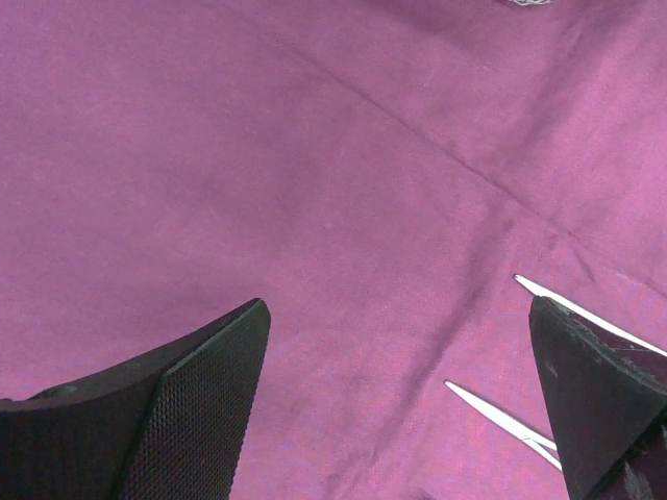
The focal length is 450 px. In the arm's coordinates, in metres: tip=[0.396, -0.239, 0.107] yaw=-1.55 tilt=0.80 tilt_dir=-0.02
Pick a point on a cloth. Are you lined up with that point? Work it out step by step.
Cloth: pixel (341, 156)
Going straight down, the gripper lands at: (391, 275)
Offset right in the image ≈ -0.026 m
Offset up in the image ≈ 0.061 m
Image right, in the arm's axes = (cos(yaw), sin(yaw)) = (cos(-1.55), sin(-1.55)) = (0.021, -1.000)
Image up, in the arm's axes = (-sin(yaw), cos(yaw)) = (1.000, 0.021)
Move = offset right × image right + offset up × image up = -0.026 × (0.021, -1.000) + 0.061 × (1.000, 0.021) = (0.060, 0.027) m
Goal = tip + move = (0.396, -0.239) + (0.060, 0.027) = (0.456, -0.212) m
Length of the move = √(0.060² + 0.027²) = 0.066 m
Lined up (within 0.02 m)? 0.066 ≥ 0.02, so no
